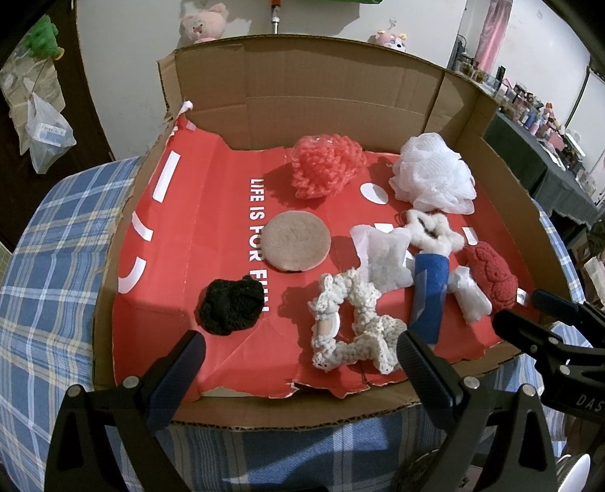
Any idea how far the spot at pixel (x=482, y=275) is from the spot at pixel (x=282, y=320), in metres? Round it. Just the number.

0.18

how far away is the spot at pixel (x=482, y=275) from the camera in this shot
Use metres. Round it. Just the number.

0.17

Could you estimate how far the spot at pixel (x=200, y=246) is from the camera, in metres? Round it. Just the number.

0.17

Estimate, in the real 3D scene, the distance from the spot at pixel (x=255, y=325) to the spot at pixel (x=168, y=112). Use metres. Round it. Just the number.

0.20

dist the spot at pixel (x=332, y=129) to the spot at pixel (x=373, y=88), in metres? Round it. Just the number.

0.07

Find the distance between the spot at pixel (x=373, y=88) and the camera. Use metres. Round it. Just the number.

0.21

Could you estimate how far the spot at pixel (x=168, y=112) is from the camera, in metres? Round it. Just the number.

0.17

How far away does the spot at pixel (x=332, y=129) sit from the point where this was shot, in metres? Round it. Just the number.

0.25

